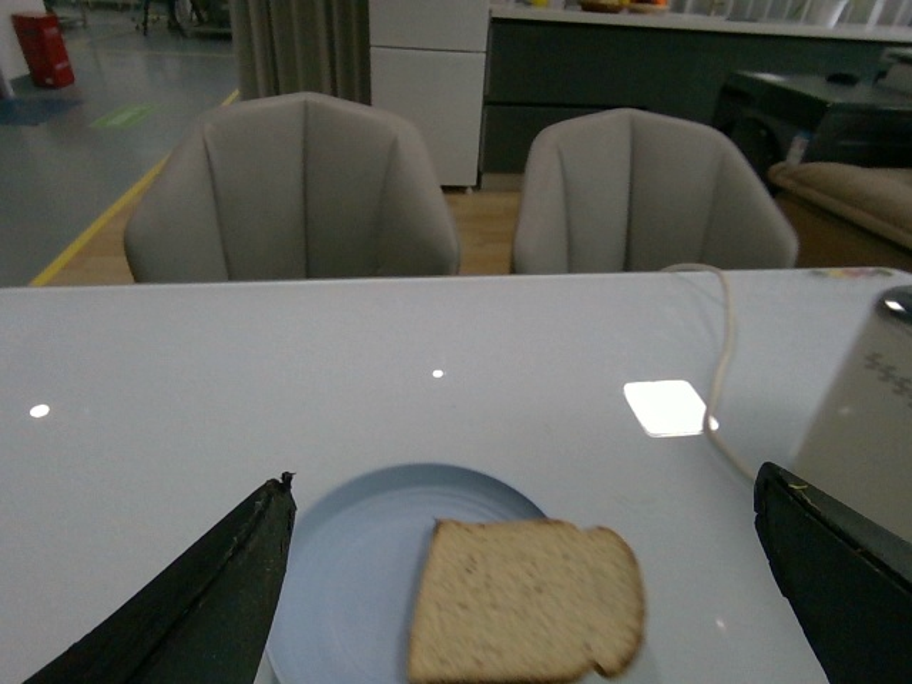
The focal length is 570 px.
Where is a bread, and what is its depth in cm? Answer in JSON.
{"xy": [527, 599], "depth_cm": 33.5}
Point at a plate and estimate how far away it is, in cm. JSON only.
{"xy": [359, 545], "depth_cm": 39.9}
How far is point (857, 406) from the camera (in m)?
0.38
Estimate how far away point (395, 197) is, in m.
0.86
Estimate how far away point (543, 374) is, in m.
0.58
